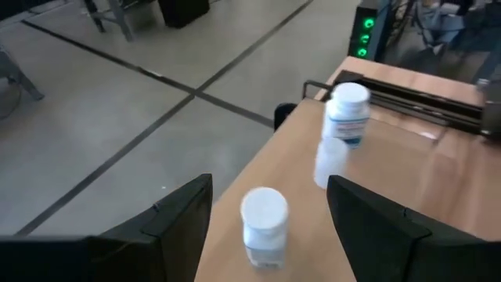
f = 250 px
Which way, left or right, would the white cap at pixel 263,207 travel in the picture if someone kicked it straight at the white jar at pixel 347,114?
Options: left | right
right

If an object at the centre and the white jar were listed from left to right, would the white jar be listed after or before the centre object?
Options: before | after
after

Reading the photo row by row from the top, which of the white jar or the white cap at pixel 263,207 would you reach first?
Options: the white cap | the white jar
the white jar

